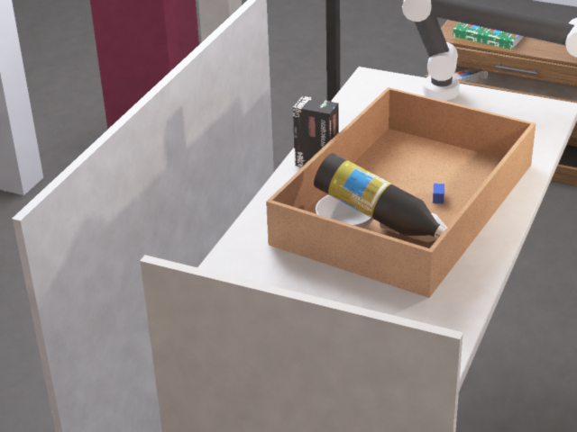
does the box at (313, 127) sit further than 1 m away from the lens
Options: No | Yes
Yes
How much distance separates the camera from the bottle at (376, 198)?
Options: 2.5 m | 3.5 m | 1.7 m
2.5 m
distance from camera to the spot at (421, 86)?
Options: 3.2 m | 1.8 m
3.2 m
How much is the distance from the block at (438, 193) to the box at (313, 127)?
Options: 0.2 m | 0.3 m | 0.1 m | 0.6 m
0.3 m
